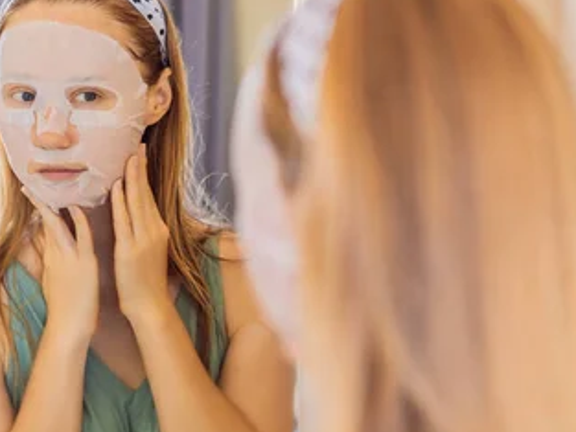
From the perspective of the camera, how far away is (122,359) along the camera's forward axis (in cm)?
142

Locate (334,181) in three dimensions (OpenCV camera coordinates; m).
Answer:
(0.04, -0.03, 0.94)

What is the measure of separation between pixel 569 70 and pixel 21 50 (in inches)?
24.9

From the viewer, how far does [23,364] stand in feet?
4.64

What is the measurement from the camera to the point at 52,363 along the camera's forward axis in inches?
55.6

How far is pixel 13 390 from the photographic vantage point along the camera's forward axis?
1.41m

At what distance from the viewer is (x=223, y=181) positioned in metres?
1.44

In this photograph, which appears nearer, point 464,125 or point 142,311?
point 464,125

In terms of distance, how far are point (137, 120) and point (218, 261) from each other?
19 cm

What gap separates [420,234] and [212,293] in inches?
21.6

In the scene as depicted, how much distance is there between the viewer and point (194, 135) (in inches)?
56.4

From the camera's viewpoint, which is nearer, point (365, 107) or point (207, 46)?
point (365, 107)

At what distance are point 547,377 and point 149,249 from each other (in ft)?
2.07

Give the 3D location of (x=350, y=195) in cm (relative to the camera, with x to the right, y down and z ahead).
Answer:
(5, -2, 93)

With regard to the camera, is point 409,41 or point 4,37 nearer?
point 409,41

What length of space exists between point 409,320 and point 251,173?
0.32 metres

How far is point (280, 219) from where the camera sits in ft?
3.80

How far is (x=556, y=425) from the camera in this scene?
909mm

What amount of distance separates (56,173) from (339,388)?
62 cm

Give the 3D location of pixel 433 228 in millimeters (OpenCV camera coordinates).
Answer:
(110, 10, 916)

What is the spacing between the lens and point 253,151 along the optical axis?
115 centimetres
